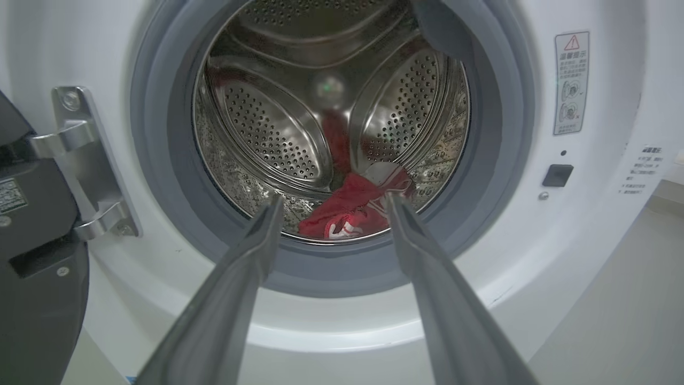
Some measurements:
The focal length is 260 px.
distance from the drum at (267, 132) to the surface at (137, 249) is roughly 16 inches
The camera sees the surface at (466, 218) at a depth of 11 inches.
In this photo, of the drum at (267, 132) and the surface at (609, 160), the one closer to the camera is the surface at (609, 160).
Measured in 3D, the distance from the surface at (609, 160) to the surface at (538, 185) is 2 inches.
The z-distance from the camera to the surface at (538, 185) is 10 inches.
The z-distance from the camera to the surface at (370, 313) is 13 inches.
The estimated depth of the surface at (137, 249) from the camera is 11 inches.
